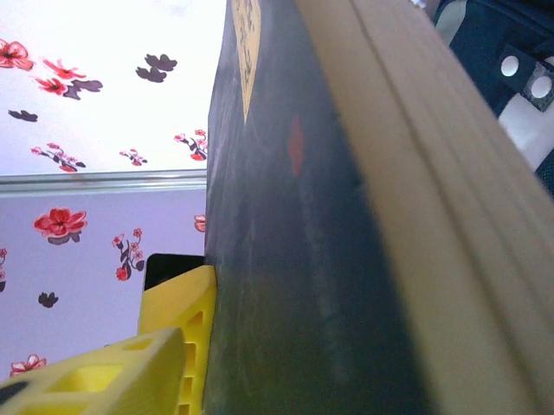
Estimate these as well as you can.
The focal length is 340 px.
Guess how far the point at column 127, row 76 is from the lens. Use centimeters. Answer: 49.3 centimeters.
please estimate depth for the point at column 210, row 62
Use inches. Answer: 18.6 inches.
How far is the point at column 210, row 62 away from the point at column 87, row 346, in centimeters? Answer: 58.1 centimeters.
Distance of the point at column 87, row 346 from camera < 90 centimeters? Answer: Yes.
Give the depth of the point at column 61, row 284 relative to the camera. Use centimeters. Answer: 69.9 centimeters.
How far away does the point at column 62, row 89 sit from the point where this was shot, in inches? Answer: 20.1 inches.
